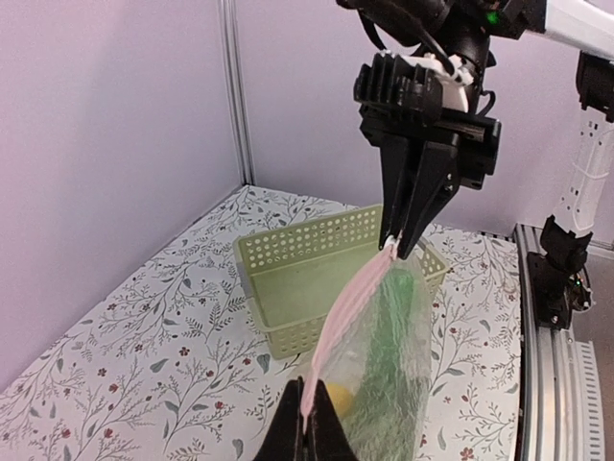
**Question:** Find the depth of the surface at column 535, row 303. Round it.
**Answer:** 18 in

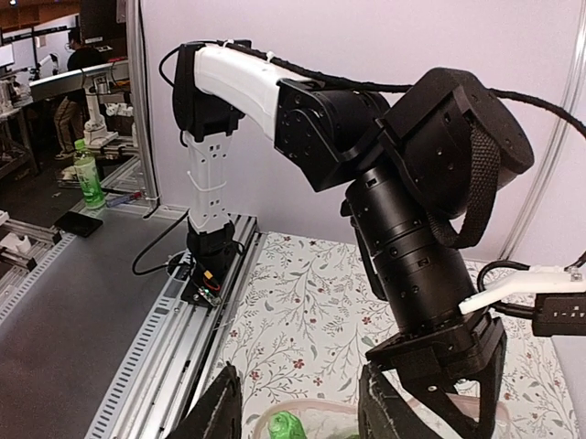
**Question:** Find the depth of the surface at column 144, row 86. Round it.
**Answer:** 25 in

